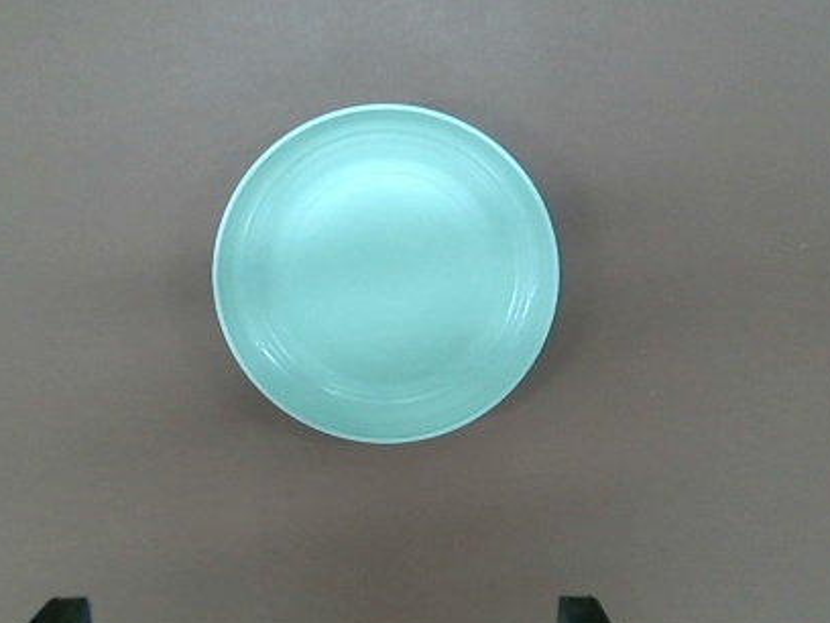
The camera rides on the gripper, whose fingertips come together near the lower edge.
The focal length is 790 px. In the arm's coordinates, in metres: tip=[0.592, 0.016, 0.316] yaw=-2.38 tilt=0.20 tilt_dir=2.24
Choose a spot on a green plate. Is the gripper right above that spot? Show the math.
Green plate: at (385, 265)
Spot straight below the gripper: (368, 270)
Offset right in the picture ≈ 0.011 m
Offset up in the picture ≈ 0.002 m
Picture right, in the arm's axes = (cos(yaw), sin(yaw)) = (cos(-2.38), sin(-2.38)) = (-0.724, -0.690)
Picture up, in the arm's axes = (-sin(yaw), cos(yaw)) = (0.690, -0.724)
Move = offset right × picture right + offset up × picture up = 0.011 × (-0.724, -0.690) + 0.002 × (0.690, -0.724) = (-0.007, -0.009) m
New position = tip + move = (0.592, 0.016) + (-0.007, -0.009) = (0.585, 0.007) m
Length of the move = √((-0.007)² + (-0.009)²) = 0.011 m
Lined up (within 0.02 m)? 0.011 < 0.02, so yes
